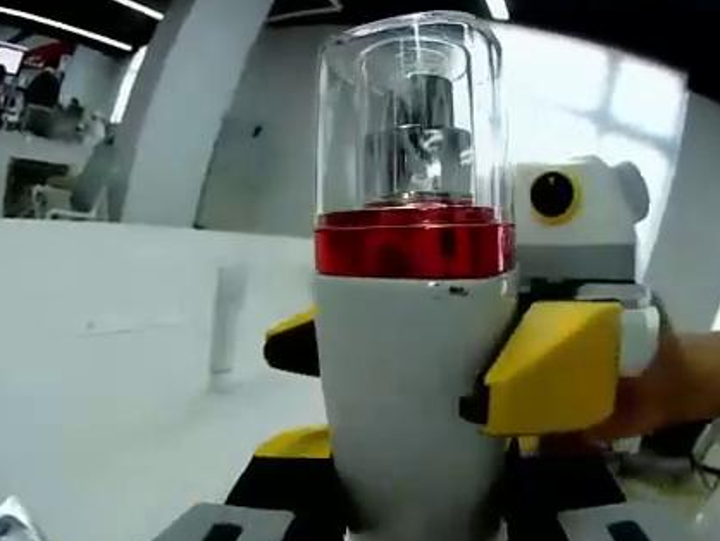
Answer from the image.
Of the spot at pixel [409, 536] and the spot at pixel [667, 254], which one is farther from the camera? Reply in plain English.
Of the pair the spot at pixel [667, 254] and the spot at pixel [409, 536], the one farther out is the spot at pixel [667, 254].
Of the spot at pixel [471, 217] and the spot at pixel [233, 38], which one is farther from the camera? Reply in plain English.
Of the pair the spot at pixel [233, 38] and the spot at pixel [471, 217], the one farther out is the spot at pixel [233, 38].
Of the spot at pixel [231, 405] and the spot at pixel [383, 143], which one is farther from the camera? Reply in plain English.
Of the pair the spot at pixel [383, 143] and the spot at pixel [231, 405], the one farther out is the spot at pixel [231, 405].
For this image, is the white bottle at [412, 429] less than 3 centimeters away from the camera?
nope
